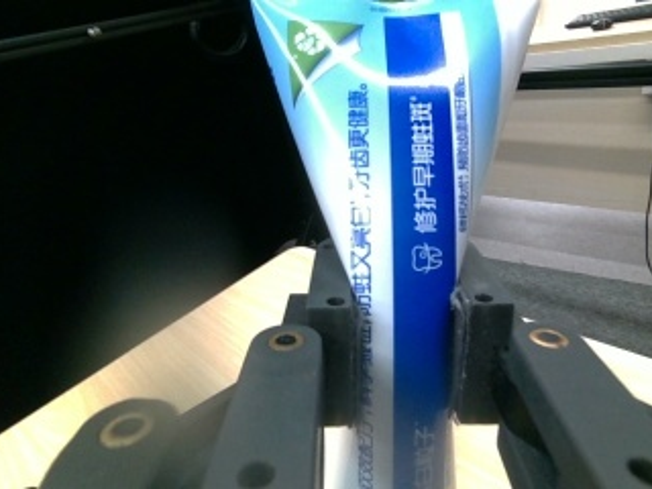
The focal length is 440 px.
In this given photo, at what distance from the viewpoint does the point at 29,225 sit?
1116 millimetres

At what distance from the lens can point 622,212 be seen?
4.348ft

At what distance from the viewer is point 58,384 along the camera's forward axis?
1.271 m

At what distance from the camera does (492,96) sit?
7.8 cm

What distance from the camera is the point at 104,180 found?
47.35 inches

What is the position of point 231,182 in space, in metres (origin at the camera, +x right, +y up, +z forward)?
(-0.307, 0.204, 1.472)

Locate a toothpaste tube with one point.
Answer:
[412,184]

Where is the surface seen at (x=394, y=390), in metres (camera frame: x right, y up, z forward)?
(0.013, -0.028, 0.085)

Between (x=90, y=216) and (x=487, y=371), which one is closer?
(x=487, y=371)

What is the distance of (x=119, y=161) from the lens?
121.4 cm

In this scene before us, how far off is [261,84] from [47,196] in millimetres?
710

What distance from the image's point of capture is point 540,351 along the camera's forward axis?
66 millimetres

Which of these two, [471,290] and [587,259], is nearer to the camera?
[471,290]

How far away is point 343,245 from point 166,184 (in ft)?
4.379

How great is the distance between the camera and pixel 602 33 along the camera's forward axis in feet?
3.601

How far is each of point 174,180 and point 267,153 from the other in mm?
350

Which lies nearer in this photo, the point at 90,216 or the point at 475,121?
the point at 475,121

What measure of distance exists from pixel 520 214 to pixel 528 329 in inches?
67.66
